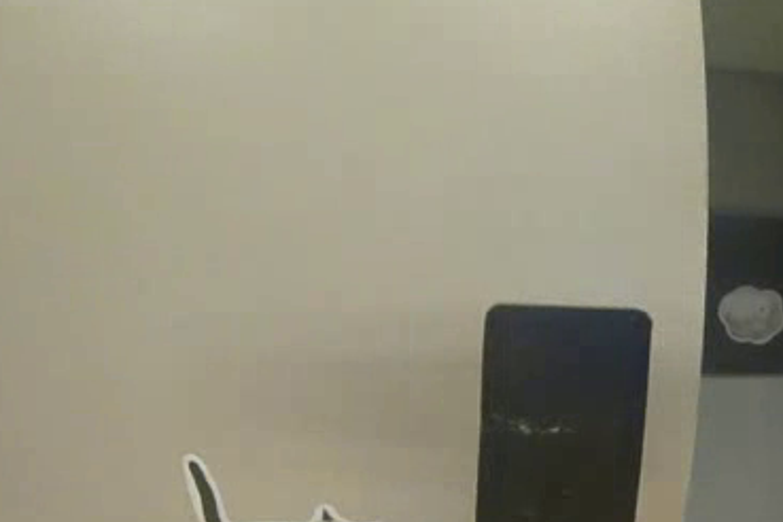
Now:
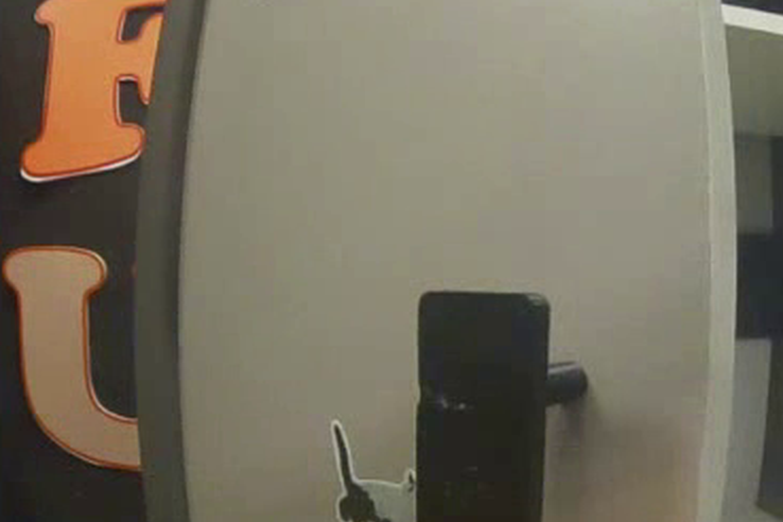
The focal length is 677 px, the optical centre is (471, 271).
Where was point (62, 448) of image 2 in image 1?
hidden
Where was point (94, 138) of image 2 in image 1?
hidden
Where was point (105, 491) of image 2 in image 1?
hidden
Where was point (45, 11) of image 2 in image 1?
out of view
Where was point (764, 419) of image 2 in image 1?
out of view
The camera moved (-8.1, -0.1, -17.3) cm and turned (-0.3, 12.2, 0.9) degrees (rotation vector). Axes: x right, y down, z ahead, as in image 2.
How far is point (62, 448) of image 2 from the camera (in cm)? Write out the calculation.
In image 1: hidden, so can't triangulate
Depth by eye ≈ 74.5 cm
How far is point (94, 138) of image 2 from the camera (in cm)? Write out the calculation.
In image 1: hidden, so can't triangulate
Depth by eye ≈ 74.8 cm
